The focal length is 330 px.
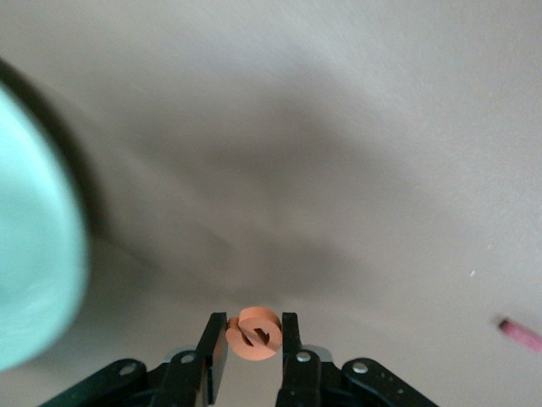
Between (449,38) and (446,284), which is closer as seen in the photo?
(449,38)

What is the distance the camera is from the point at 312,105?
154 millimetres

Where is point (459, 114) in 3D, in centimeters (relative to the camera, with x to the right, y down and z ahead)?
(8.8, -4.4, 15.4)

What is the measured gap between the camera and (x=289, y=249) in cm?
18.2

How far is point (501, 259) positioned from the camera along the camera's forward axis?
0.594 ft

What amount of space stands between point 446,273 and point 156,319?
0.174m

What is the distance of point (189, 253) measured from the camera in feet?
0.603

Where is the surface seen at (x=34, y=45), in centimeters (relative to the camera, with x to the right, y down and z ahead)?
(-10.8, -7.3, 14.6)

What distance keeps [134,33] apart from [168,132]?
45mm

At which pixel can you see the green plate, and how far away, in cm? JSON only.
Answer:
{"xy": [34, 246], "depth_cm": 17.5}

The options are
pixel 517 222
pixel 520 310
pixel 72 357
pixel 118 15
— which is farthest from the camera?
pixel 72 357

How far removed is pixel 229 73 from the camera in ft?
0.491

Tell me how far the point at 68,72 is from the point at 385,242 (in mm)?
179

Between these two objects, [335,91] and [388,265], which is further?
[388,265]

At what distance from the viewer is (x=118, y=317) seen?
7.90 inches

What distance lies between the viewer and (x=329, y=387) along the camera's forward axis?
10.7 cm

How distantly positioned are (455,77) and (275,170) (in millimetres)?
93

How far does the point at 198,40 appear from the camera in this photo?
0.145m
